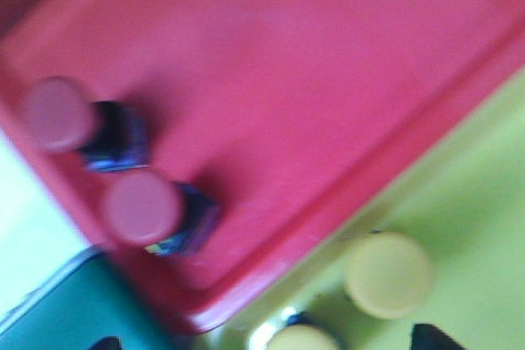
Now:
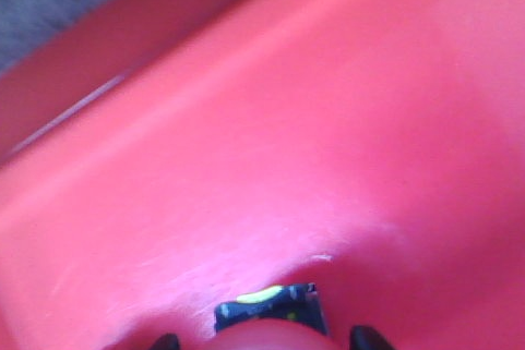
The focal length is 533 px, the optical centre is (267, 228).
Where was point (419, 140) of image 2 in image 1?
out of view
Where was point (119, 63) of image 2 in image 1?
out of view
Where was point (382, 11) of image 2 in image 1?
out of view
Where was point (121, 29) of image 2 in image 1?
out of view
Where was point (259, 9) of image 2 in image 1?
out of view
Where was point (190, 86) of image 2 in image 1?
out of view
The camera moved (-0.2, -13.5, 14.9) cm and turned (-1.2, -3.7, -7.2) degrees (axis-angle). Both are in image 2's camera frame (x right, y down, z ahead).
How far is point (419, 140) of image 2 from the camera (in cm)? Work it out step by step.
Same point in image 1: out of view, so can't triangulate
Estimated depth ≈ 17.7 cm
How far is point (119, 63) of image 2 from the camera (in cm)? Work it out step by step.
Same point in image 1: out of view, so can't triangulate
Estimated depth ≈ 19.5 cm
